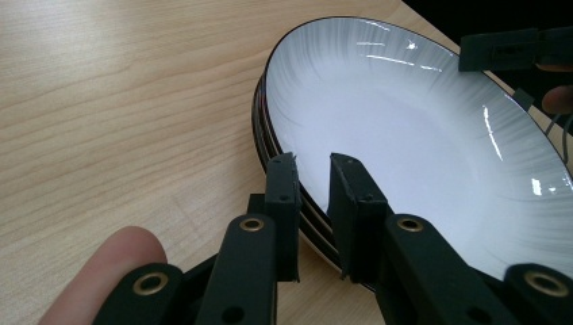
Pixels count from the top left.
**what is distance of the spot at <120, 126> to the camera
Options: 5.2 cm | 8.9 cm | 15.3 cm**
15.3 cm

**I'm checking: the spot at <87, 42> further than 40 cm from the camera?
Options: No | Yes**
No

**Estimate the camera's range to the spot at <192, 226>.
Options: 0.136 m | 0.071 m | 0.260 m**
0.136 m

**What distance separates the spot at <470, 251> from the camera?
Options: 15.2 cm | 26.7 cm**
15.2 cm

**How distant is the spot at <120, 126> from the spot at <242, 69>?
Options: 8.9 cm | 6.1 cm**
8.9 cm

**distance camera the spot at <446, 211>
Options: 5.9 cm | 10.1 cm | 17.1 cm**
17.1 cm

